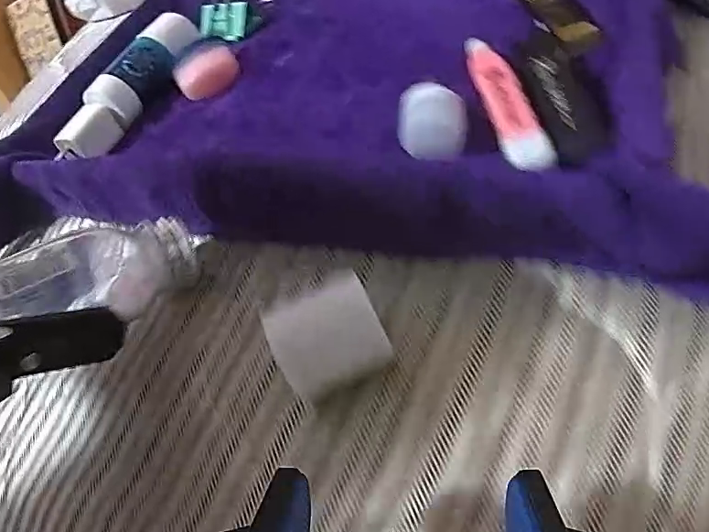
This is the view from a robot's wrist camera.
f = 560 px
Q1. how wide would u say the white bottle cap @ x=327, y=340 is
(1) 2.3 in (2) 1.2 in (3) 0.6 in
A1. 2

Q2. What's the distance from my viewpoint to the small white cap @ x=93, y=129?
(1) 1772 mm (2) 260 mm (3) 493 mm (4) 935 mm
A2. 2

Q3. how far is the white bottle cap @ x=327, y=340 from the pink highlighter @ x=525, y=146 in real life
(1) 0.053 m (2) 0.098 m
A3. 2

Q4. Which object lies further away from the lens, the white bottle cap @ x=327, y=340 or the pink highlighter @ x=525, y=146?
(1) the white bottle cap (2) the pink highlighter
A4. 2

